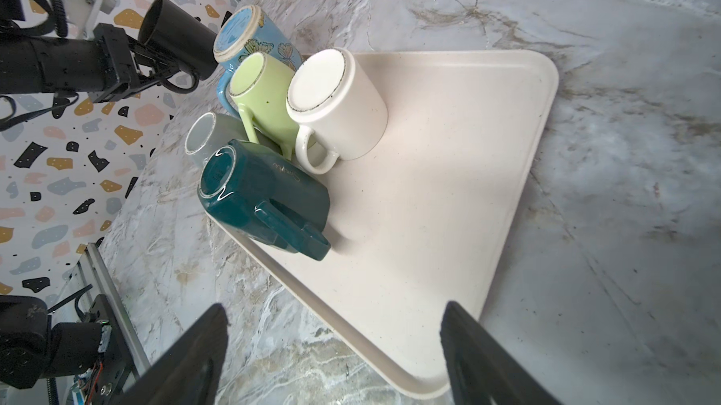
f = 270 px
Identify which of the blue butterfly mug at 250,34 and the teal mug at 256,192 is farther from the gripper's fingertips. blue butterfly mug
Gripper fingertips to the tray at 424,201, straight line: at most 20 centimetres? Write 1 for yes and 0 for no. 1
